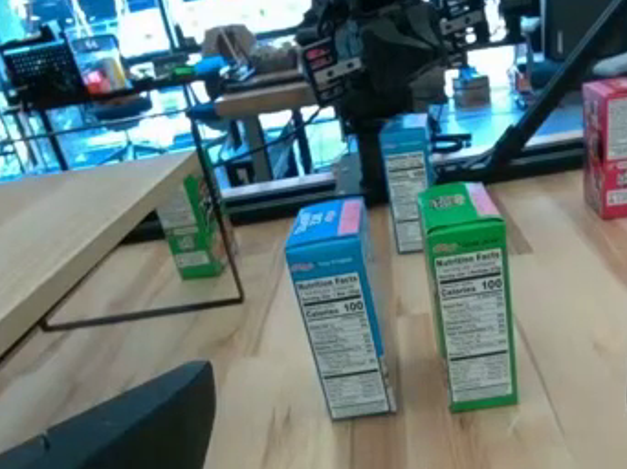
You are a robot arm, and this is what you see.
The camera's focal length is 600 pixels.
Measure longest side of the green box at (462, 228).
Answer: 14.1 centimetres
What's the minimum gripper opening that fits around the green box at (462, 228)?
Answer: 4.4 centimetres
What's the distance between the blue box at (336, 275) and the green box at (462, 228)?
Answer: 7.7 centimetres
